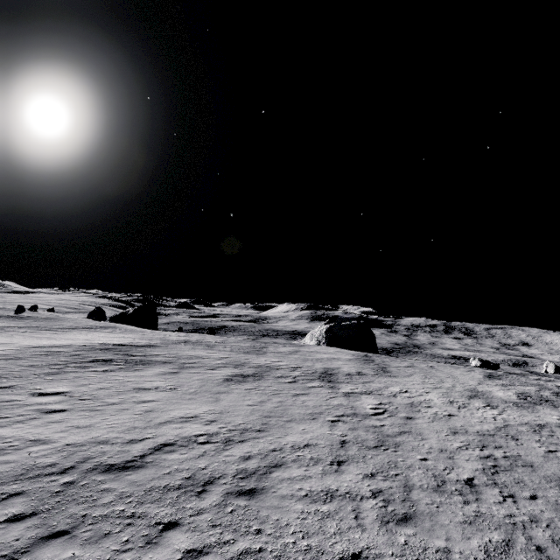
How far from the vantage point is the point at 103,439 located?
33.4ft

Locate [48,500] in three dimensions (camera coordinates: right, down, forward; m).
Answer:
(-5.64, 5.38, 6.82)

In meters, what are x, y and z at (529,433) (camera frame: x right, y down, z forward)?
(12.70, 7.81, 14.23)

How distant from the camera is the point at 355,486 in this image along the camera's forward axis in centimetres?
848

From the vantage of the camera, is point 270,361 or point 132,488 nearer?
point 132,488

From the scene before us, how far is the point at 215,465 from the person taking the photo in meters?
9.05

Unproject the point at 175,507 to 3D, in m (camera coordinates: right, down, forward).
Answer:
(-2.59, 5.64, 6.93)

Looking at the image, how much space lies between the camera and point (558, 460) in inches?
447

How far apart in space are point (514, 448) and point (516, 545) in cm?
752

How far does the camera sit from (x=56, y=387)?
1596 centimetres

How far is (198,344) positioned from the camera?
125 ft

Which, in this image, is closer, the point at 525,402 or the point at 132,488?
the point at 132,488

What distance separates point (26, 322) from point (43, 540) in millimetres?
53859

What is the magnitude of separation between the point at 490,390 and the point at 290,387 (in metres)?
17.3

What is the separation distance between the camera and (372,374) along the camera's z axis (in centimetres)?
2744

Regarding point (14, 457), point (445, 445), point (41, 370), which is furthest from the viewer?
point (41, 370)

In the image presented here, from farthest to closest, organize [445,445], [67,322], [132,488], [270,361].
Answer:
[67,322]
[270,361]
[445,445]
[132,488]

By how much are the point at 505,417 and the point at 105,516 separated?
20281 mm

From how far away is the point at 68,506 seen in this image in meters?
6.70

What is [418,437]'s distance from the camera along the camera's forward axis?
1265 centimetres

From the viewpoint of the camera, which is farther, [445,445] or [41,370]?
[41,370]

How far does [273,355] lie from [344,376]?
35.2 ft

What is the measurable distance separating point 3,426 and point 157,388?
732 cm
